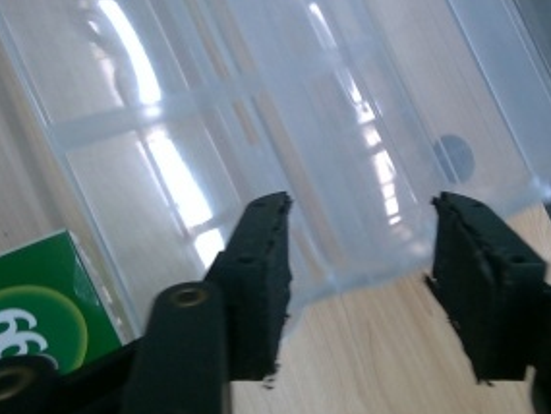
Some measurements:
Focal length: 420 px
depth at the spot at pixel 343,372:
324 mm
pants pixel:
Not in this picture
lens-to-spot at pixel 372,370 distance:
331 mm
